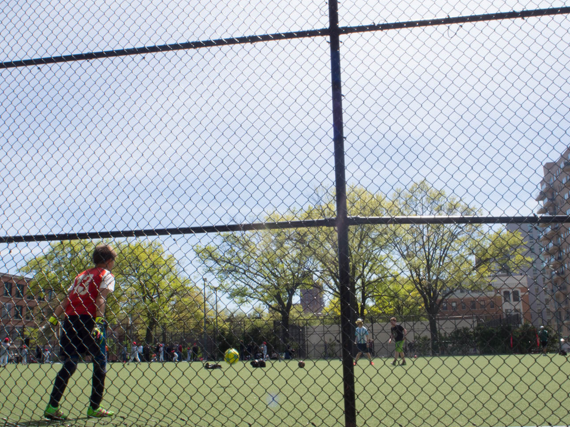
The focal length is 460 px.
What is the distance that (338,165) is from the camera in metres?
2.71

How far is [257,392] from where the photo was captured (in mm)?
6972

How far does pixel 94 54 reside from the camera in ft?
11.7

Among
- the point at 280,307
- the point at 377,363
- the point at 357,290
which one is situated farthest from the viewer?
the point at 280,307

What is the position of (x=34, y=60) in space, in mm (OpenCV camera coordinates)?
(-1932, -1179, 3687)

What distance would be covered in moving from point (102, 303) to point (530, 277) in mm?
4480

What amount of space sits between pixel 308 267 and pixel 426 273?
5.62 m

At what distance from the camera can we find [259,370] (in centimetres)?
1341

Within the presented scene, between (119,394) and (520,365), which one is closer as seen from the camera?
(119,394)

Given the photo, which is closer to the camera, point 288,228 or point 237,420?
point 288,228

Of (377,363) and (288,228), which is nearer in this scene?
(288,228)

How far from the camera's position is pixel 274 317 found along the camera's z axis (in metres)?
24.9

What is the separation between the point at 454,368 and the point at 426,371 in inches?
26.2

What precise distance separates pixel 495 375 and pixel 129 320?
24488 millimetres

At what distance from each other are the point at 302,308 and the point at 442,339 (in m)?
14.8

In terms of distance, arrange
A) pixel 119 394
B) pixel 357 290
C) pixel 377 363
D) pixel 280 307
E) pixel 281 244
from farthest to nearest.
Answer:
1. pixel 280 307
2. pixel 357 290
3. pixel 377 363
4. pixel 281 244
5. pixel 119 394

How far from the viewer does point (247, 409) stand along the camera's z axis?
16.5 ft

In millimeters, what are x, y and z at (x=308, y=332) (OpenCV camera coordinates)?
(1217, 6019, 23103)

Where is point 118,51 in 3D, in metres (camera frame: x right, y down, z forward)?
(-1.23, -1.20, 3.50)

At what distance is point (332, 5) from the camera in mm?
2977

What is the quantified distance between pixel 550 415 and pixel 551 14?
3251 millimetres

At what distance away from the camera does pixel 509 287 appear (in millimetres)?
4232

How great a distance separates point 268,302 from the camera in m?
31.6
